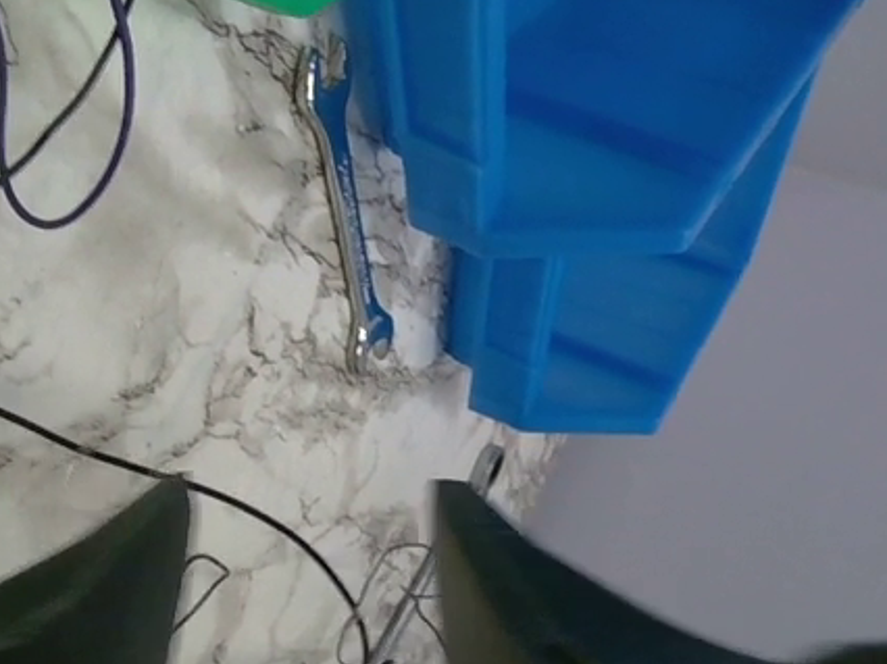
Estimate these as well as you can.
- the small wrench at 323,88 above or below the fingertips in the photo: above
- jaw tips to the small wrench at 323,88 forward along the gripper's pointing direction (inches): 6.0
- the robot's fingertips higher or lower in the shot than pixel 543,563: higher
